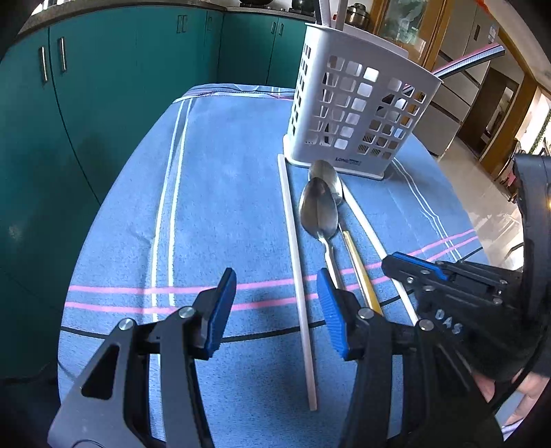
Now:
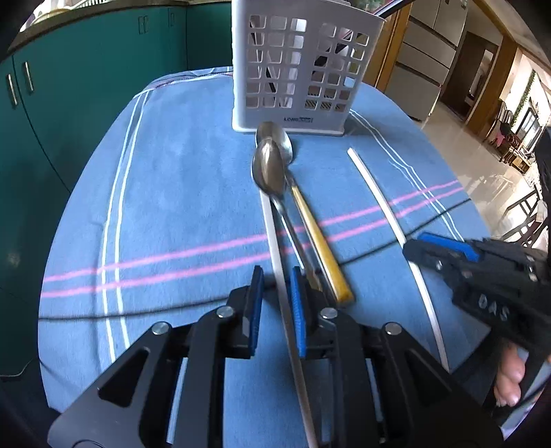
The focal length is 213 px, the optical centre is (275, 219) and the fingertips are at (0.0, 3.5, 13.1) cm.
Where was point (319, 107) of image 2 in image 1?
[369, 153]
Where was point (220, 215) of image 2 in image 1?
[280, 252]
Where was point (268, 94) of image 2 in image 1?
[327, 134]
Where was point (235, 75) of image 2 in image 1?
[301, 110]
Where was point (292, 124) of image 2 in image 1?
[341, 165]
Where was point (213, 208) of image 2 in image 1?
[274, 244]
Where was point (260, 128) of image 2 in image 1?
[315, 166]
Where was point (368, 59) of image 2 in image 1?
[420, 114]
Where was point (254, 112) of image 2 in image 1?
[309, 148]
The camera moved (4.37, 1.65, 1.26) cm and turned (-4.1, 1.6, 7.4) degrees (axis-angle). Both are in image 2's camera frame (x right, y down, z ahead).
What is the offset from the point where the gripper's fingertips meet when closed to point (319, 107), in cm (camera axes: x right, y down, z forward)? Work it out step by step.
Match in image 1: (369, 153)
Lens distortion: too large to triangulate
Estimated depth ~ 20.7 cm
Right of the camera ~ 4.9 cm
Down from the camera ~ -12.3 cm
Offset = (right, down, depth) - fingertips = (4.9, -12.3, 20.7) - (0.0, 3.5, 13.1) = (4.9, -15.8, 7.6) cm
Would the fingertips close on that exact spot? no
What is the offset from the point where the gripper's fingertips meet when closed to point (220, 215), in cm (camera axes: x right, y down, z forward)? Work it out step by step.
Match in image 1: (280, 252)
Lens distortion: small
Without the rotation = (280, 252) rotated by (4.1, -1.6, -7.4) degrees = (277, 236)
Shift in x = 277 - 220 = 57 px
Pixels from centre = 277 - 275 = 2 px
Depth = (focal length * move right - pixels from centre * move ahead) / shift = (213 * 4.37 - 2 * 1.26) / 57 = (930.81 - 2.52) / 57 = 928.29 / 57 = 16.3 cm
Right of the camera = (x - centre x) * depth / focal length = (220 - 275) * 16.3 / 213 = -4.2 cm
Down from the camera = (y - centre y) * depth / focal length = (215 - 219) * 16.3 / 213 = -0.3 cm
Offset = (right, down, depth) - fingertips = (-4.2, -0.3, 16.3) - (0.0, 3.5, 13.1) = (-4.2, -3.8, 3.2) cm
Would the fingertips close on that exact spot? no
